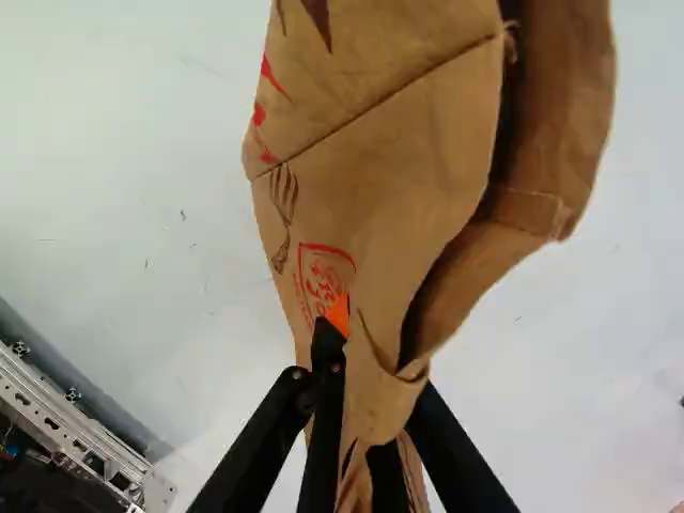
Operator: Is the surface at <149, 81> less than 130 millimetres from the camera?
Robot: no
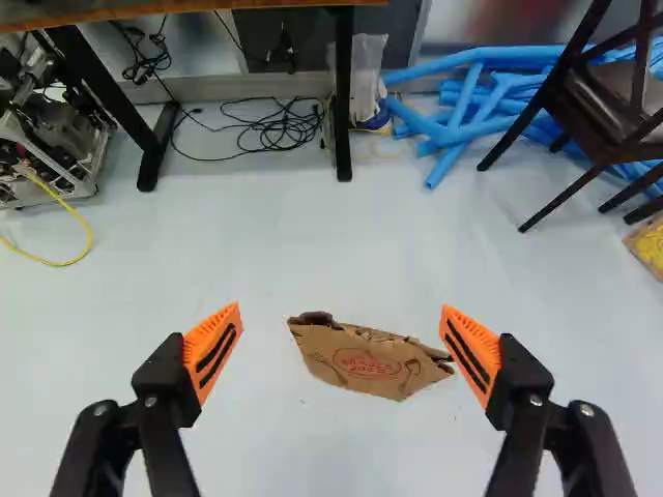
Operator: Is the surface at <398, 85> less than 500 millimetres from the camera?
Robot: no
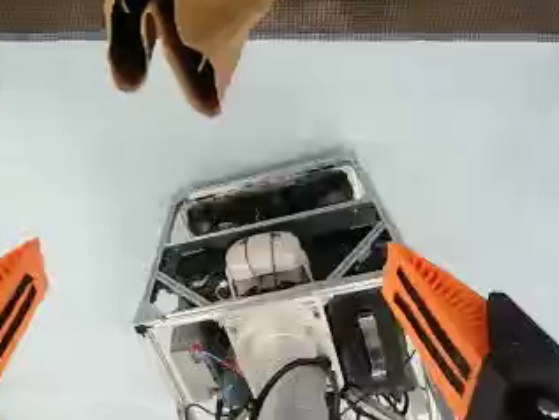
Operator: Is the surface at <489, 193> less than 700 millimetres from the camera?
Robot: no
